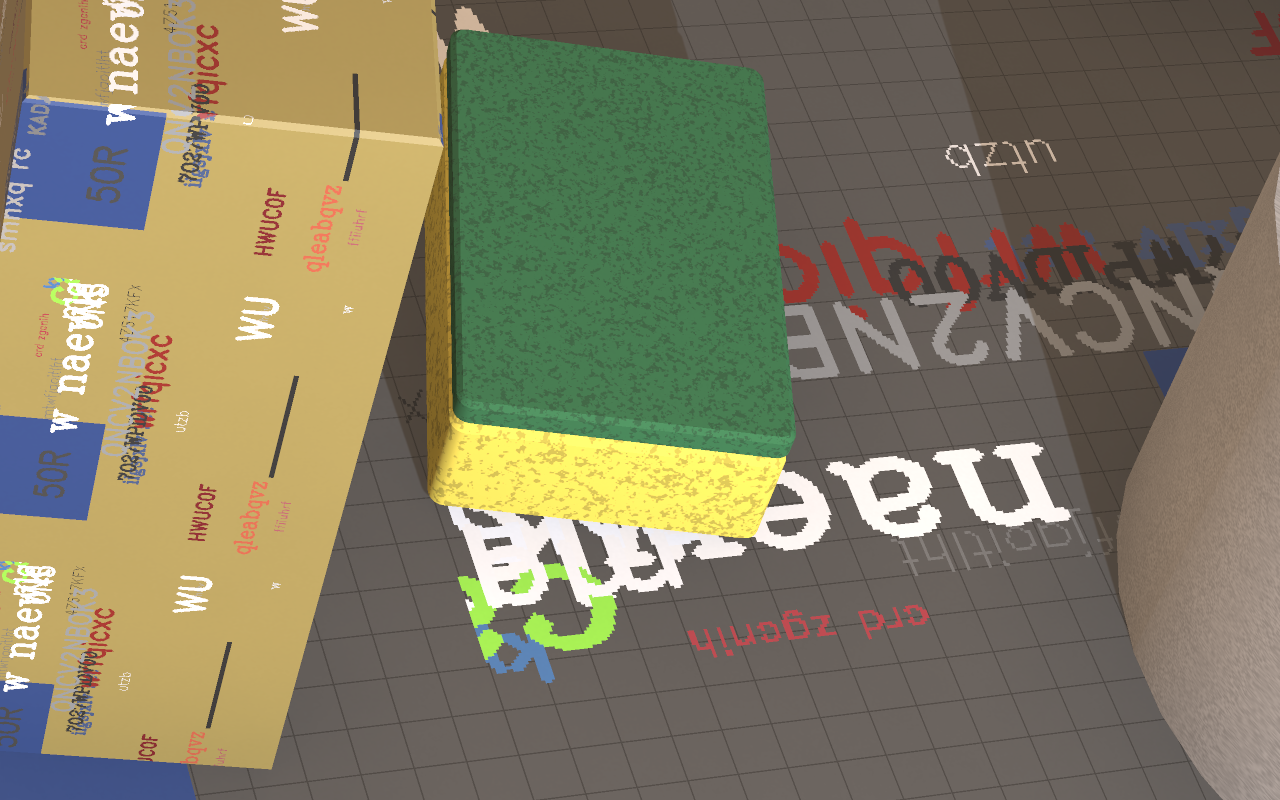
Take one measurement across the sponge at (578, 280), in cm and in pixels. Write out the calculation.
Real size ≈ 7.0 cm
Edges: (425, 264), (783, 303)
Size in the image = sqrt((783 - 425)^2 + (303 - 264)^2) = 360 px
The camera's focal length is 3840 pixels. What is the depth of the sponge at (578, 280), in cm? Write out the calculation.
Distance from the camera = focal length * real size / size in the image = 3840 * 7.0 / 360 = 74.7 cm
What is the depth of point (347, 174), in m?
0.553
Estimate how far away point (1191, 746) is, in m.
0.715
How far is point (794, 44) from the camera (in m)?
0.818
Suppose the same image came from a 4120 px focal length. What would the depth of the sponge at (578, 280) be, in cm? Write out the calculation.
Distance from the camera = focal length * real size / size in the image = 4120 * 7.0 / 360 = 80.1 cm
